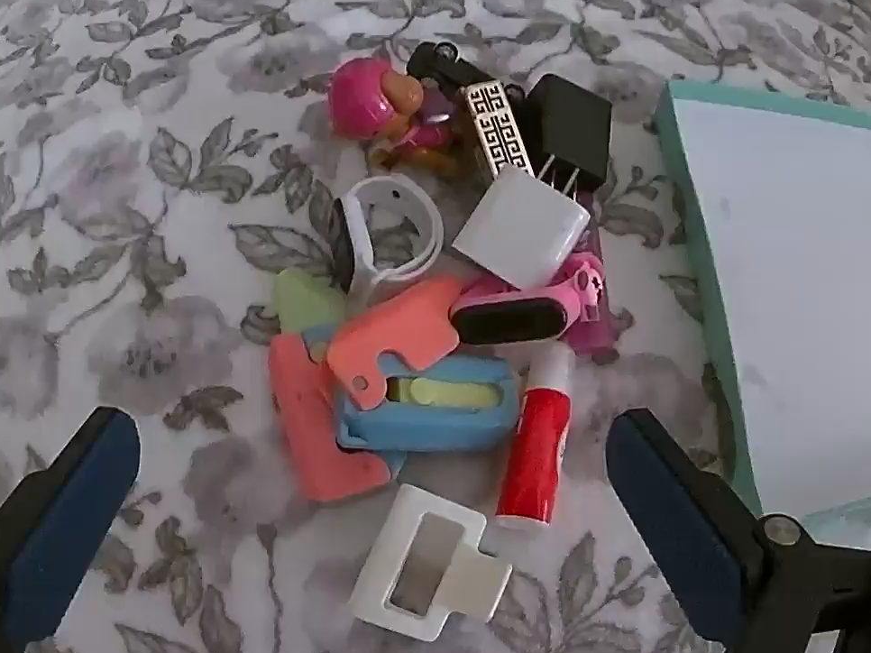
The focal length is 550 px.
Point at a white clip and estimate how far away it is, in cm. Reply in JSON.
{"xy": [473, 580], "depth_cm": 15.5}
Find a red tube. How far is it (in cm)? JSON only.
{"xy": [534, 466], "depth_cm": 17.5}
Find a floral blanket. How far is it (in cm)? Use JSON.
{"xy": [48, 214], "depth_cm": 28.3}
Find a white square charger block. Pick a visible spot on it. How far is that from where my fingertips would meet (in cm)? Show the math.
Where the fingertips would meet: at (368, 397), depth ≈ 13.1 cm
White square charger block: at (524, 225), depth ≈ 20.5 cm
Forward = object depth - fingertip depth = 20.5 - 13.1 = 7.4 cm
Right of the fingertips ≈ 5.9 cm
Down from the fingertips ≈ -4.5 cm
Distance = √(forward² + right² + down²) = √(7.4² + 5.9² + (-4.5)²) = 10.5 cm
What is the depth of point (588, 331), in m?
0.214
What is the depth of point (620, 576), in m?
0.170
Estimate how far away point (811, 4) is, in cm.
34.6
